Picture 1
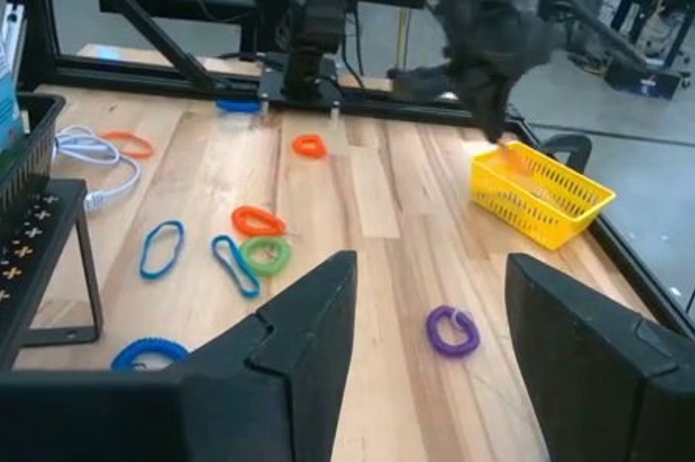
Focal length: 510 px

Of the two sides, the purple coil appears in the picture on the right.
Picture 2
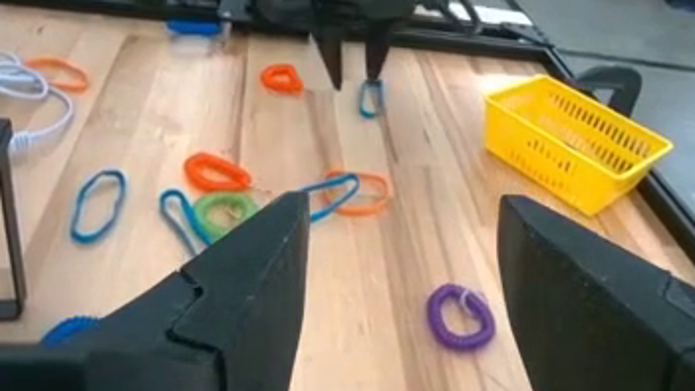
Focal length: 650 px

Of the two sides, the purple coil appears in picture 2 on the right.
